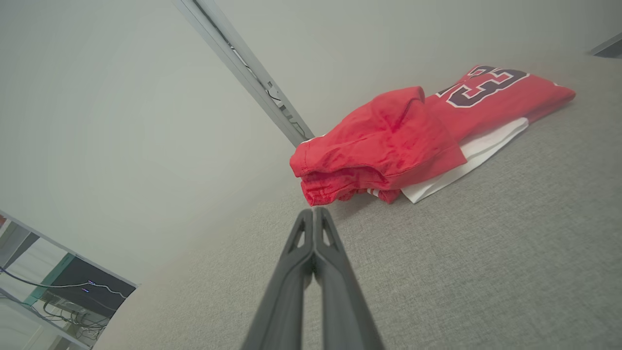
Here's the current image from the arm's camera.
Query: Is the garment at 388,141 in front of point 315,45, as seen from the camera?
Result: Yep
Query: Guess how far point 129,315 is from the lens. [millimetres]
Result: 496 millimetres
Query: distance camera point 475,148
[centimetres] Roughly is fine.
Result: 23 centimetres
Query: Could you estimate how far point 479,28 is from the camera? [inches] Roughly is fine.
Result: 22 inches
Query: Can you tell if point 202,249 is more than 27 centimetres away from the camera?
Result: Yep
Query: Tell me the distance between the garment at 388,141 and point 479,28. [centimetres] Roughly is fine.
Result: 56 centimetres
